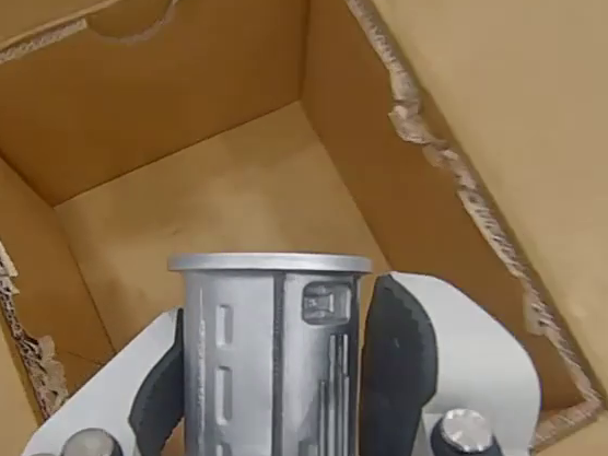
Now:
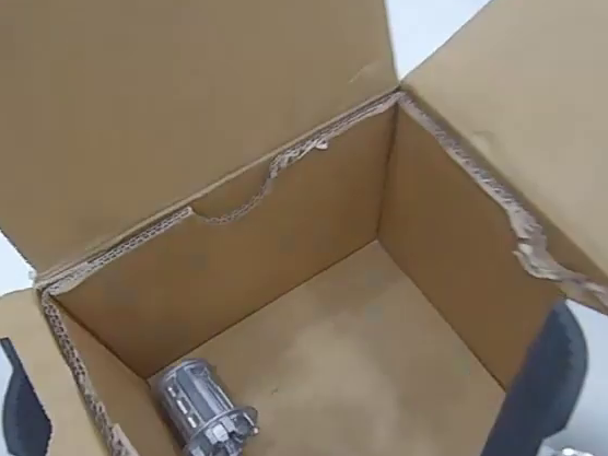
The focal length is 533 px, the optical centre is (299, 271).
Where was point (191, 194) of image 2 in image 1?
[88, 6]
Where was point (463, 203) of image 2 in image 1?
[359, 62]
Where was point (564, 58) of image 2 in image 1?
out of view
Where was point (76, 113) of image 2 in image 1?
out of view
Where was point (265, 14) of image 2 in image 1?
out of view
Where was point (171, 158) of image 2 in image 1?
out of view
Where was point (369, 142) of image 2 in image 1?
out of view
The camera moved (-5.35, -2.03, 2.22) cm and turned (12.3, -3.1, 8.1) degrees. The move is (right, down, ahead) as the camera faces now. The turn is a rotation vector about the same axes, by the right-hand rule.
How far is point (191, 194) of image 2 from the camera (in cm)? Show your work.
Match in image 1: (88, 6)
Lens distortion: too large to triangulate
Estimated depth ≈ 28.0 cm
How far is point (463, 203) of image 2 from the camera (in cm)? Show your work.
Match in image 1: (359, 62)
Lens distortion: small
Corrected for the turn = (359, 62) rotated by (-12.3, 3.1, -8.1) degrees = (363, 177)
Parallax in x = 363 - 463 = -100 px
Pixels from centre = 363 - 299 = 64 px
Depth = (focal length · move right - pixels from centre · move ahead) / parallax = (533 · (-5.35) - 64 · 2.22) / (-100) = (-2851.55 - 142.08) / (-100) = -2993.63 / (-100) = 29.9 cm
